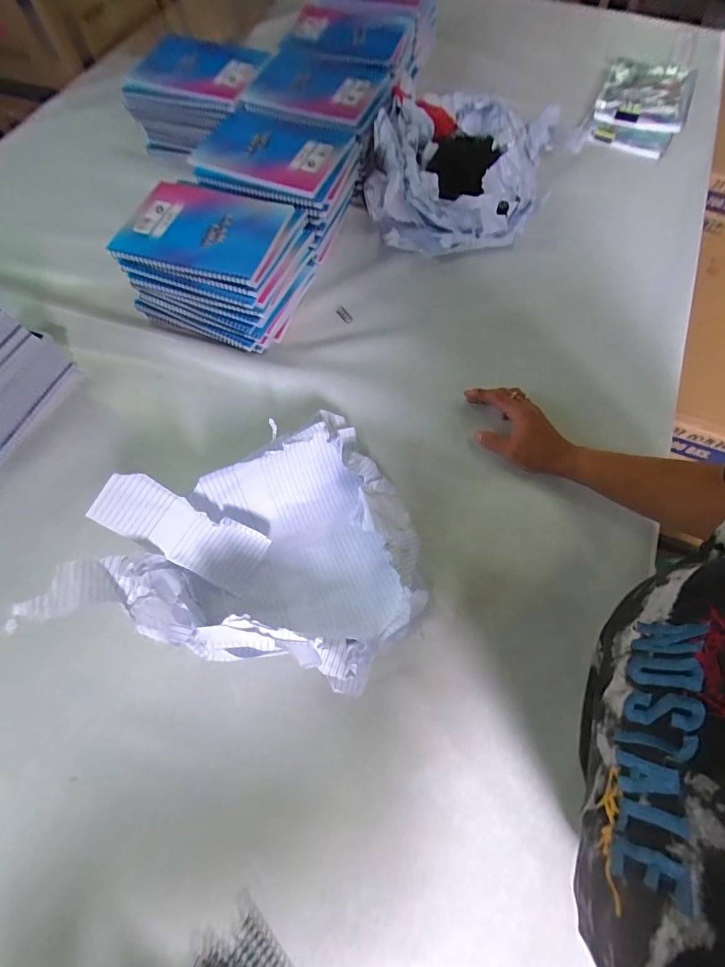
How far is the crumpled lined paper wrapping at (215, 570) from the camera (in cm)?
42.9
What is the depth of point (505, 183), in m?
0.604
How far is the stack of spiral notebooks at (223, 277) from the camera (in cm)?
57.6
